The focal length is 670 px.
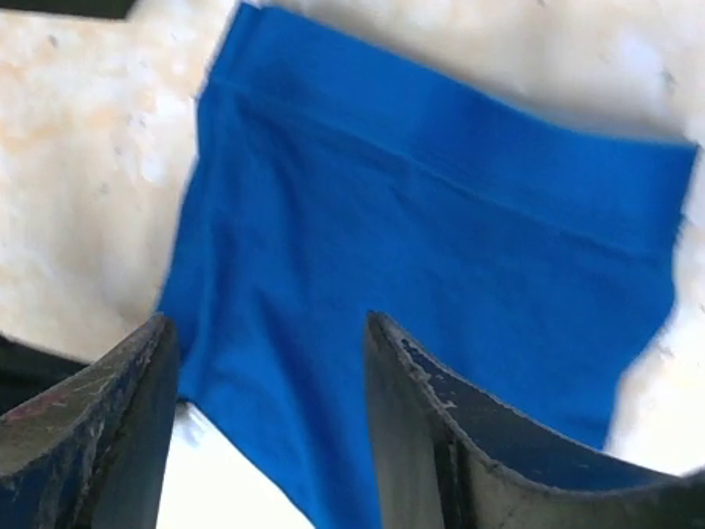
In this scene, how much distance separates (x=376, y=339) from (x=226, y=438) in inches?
6.82

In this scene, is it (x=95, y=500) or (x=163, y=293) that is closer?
(x=95, y=500)

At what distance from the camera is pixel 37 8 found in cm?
21.8

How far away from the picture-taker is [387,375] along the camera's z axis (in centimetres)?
11.7

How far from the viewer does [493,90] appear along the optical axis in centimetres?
21.9

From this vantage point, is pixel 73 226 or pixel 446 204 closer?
pixel 446 204

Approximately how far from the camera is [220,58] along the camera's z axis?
235mm

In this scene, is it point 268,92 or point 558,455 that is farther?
point 268,92

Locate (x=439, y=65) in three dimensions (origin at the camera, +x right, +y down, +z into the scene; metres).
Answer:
(0.029, -0.066, 0.223)

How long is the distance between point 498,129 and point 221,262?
0.113m

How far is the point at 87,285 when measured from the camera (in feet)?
1.007

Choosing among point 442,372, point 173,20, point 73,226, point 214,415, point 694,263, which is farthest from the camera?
point 73,226

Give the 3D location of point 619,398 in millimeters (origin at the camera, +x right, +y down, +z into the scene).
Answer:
(87, 44, 230)

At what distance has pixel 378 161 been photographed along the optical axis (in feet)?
0.752

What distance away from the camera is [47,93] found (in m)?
0.288

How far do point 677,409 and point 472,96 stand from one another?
11.9 cm

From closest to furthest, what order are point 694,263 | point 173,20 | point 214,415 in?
point 694,263 → point 173,20 → point 214,415

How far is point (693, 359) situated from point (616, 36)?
4.02 inches

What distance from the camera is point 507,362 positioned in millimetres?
233

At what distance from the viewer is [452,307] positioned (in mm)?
235

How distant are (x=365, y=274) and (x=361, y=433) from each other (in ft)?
0.208

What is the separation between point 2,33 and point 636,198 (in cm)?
27.3

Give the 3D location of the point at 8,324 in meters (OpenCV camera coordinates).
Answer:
(-0.180, 0.031, 0.335)
